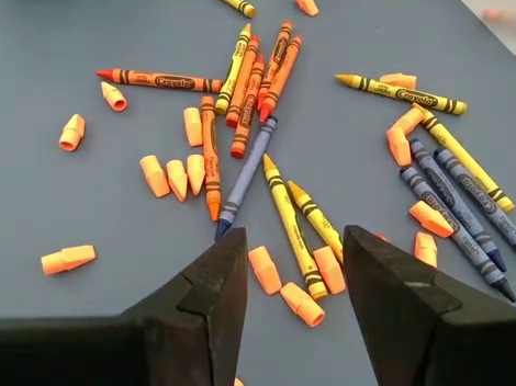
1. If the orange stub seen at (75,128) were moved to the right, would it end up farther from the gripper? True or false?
false
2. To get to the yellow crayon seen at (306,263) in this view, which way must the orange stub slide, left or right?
right
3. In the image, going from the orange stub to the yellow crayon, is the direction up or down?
down
